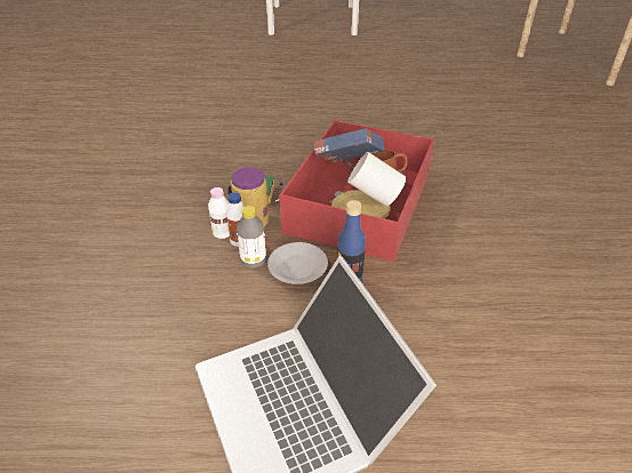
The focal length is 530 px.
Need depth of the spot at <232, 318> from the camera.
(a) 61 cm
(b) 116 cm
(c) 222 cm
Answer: b
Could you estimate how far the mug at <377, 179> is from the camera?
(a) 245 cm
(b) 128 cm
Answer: b
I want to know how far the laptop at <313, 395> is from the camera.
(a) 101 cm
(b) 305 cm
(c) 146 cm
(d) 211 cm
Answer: a
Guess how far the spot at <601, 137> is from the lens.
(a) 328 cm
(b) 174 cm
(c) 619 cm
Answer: b
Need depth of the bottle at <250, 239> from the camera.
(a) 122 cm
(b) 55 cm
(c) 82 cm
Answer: a
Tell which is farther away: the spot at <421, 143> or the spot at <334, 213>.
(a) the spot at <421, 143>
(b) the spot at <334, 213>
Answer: a
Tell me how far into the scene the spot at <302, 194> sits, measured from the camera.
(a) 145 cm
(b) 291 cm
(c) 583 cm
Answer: a
